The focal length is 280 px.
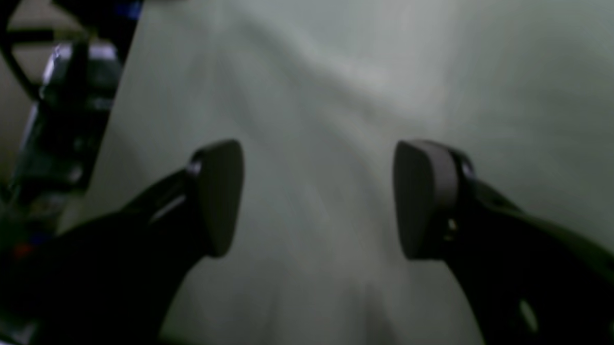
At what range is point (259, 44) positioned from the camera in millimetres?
289

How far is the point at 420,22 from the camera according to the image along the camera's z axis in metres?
0.243

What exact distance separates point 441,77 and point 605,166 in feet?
0.424

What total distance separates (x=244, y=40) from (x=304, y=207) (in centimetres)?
18.7

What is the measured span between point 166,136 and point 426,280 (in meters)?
0.277

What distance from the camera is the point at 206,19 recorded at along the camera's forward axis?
32.0cm

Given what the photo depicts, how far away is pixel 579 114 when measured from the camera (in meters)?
0.192

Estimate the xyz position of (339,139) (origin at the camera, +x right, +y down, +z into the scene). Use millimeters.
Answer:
(28, -28, 241)

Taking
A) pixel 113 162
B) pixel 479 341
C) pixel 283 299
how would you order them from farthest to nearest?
pixel 113 162, pixel 283 299, pixel 479 341

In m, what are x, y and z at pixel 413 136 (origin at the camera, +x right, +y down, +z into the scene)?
(0.087, -0.029, 0.223)

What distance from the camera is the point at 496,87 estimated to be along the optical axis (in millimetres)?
213

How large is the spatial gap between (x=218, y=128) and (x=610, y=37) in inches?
13.04

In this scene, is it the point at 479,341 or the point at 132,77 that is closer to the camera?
the point at 479,341

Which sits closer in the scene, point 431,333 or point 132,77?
point 431,333

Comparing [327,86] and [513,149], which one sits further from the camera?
[327,86]

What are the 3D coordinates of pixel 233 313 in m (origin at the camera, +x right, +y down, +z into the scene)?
(-0.061, 0.118, 0.236)

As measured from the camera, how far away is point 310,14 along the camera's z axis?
278mm

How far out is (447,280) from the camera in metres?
0.192

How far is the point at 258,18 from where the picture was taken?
0.973 feet

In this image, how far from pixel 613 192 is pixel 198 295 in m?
0.324

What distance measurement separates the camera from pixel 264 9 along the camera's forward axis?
0.975 ft

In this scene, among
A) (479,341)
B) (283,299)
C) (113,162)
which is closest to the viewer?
(479,341)

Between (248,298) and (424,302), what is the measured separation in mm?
138
